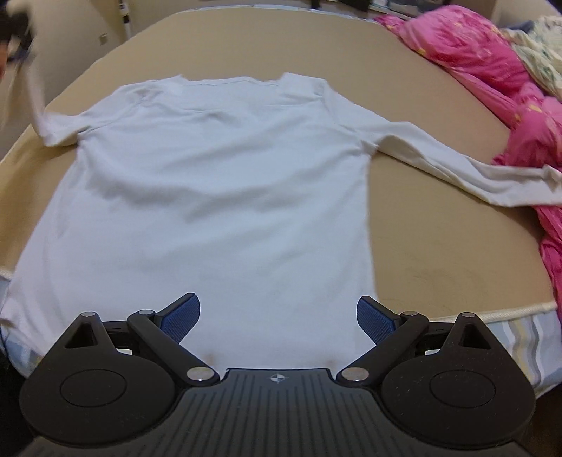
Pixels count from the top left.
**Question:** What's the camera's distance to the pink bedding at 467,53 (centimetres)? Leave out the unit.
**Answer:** 64.0

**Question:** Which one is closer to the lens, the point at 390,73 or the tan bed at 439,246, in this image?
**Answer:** tan bed at 439,246

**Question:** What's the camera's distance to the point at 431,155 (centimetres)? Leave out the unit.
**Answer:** 38.9

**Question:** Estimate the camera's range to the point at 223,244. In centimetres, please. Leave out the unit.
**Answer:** 27.3

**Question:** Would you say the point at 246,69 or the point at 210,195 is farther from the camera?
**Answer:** point at 246,69

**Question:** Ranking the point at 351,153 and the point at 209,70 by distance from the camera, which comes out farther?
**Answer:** point at 209,70

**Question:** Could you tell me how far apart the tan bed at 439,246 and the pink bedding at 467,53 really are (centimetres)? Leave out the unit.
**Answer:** 94.5

